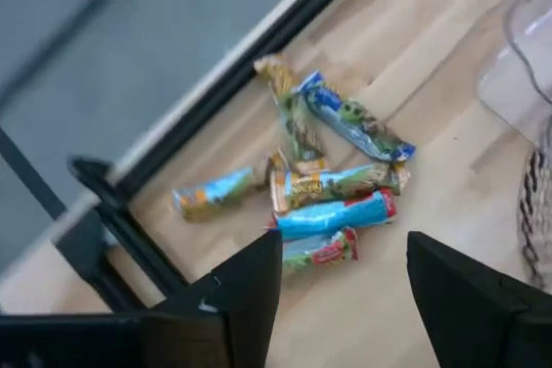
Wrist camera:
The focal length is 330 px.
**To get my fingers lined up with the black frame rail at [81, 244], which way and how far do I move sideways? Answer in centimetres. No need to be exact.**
26 cm left.

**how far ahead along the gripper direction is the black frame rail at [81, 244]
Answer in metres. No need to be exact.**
0.21 m.

